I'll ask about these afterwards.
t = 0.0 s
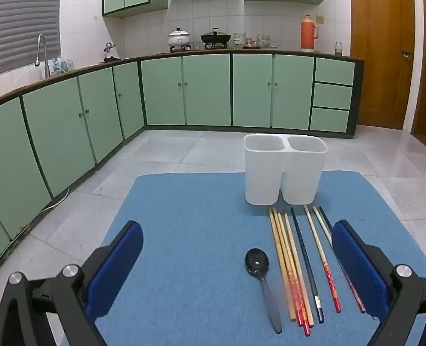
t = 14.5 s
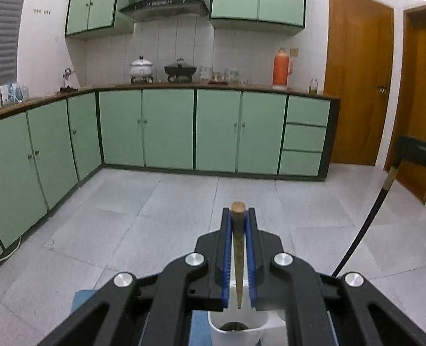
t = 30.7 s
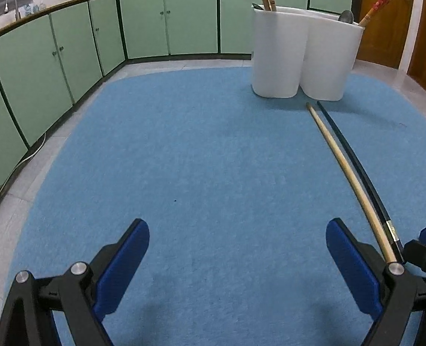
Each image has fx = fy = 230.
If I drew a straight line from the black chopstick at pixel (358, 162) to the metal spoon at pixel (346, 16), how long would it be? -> 0.229 metres
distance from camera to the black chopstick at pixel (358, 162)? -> 0.205 metres
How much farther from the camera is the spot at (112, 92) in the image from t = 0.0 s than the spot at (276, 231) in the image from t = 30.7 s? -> 1.569 metres
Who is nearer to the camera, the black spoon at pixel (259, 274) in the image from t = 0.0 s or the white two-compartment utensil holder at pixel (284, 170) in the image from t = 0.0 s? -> the black spoon
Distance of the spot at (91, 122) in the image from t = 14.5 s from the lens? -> 1.831 metres
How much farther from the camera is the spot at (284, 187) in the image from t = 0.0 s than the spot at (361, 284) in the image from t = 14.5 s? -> 0.363 metres
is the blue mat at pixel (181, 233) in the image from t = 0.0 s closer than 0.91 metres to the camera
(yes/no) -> yes
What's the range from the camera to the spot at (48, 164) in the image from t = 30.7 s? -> 1.010 metres
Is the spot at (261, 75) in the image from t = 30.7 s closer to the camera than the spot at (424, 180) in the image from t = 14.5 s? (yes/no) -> yes
